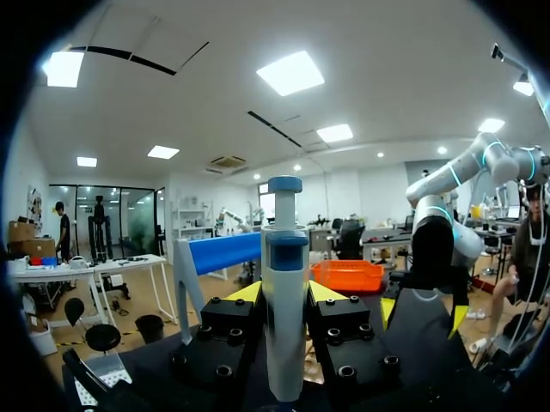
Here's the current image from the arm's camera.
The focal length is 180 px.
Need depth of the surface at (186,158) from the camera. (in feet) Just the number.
12.0
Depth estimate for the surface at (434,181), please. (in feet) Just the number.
1.5
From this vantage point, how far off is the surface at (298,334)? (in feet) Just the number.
0.3
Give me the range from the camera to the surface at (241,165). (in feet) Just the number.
15.3
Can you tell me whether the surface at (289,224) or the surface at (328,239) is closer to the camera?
surface at (289,224)
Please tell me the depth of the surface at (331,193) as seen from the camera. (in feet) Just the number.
18.2
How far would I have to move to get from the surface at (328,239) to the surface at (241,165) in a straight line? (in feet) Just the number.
10.6
